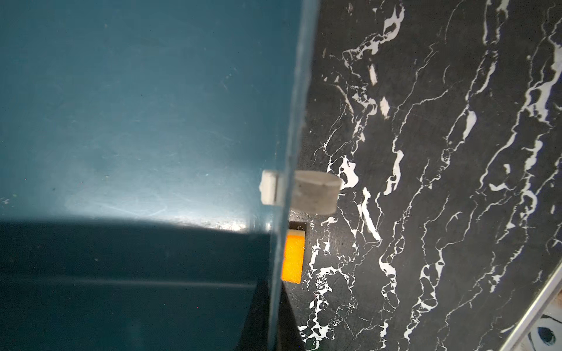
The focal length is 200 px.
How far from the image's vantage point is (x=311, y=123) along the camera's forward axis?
238mm

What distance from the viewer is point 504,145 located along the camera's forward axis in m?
0.211

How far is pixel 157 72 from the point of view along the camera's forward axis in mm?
115

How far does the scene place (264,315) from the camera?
0.071 m

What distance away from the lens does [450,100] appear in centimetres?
20.7

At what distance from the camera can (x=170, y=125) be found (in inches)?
4.75

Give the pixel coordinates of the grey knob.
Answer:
[316,193]

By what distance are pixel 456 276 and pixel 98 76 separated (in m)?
0.418

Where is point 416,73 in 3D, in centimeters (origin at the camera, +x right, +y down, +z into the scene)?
(15.0, -10.2, 20.5)

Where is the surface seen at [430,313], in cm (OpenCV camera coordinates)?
(23.1, 18.4, 28.6)

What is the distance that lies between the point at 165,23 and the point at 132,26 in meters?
0.019

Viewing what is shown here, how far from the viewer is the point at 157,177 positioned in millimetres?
129

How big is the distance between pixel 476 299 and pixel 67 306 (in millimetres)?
451

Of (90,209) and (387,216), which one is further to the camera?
(387,216)

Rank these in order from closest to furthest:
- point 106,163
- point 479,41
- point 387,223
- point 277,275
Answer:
point 277,275 → point 106,163 → point 479,41 → point 387,223

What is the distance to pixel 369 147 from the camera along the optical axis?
9.21 inches

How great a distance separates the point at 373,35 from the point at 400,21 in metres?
0.025

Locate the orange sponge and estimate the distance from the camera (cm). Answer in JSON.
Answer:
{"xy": [293, 258], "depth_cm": 27.2}

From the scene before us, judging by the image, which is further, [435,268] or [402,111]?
[435,268]
